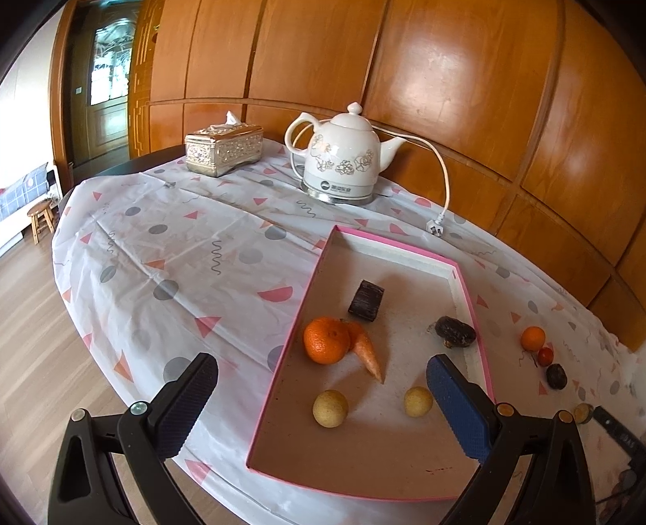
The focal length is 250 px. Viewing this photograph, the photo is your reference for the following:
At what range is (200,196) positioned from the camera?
409 mm

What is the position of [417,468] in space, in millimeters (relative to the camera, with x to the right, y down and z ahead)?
(73, 156, 132)

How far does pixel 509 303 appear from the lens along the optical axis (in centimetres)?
33.4

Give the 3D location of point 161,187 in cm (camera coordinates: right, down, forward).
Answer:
(-33.6, -16.3, 42.8)

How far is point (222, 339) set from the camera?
0.201 metres

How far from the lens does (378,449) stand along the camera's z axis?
0.476ft

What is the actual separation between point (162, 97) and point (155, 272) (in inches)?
43.94

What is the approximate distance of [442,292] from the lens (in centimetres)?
30.8

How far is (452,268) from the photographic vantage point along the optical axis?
12.75 inches

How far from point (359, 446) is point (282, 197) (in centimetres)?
39.9

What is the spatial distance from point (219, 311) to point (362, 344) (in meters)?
0.138

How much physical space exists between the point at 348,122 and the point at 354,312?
353 millimetres

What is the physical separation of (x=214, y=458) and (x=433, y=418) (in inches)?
7.20

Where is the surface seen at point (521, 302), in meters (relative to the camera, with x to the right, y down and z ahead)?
(0.363, 0.065, 0.345)

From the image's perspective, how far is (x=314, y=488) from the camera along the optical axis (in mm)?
100

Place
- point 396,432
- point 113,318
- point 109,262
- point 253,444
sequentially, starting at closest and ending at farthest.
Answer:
point 253,444, point 396,432, point 113,318, point 109,262

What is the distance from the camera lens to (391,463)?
13.6 centimetres

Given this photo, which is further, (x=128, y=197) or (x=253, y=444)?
(x=128, y=197)

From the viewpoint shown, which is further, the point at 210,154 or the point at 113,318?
the point at 210,154

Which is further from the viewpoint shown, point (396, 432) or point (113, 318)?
point (113, 318)

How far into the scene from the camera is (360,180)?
0.444 m

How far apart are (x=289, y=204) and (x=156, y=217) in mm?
232

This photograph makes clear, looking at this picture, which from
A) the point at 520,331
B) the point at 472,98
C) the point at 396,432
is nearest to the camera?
the point at 396,432
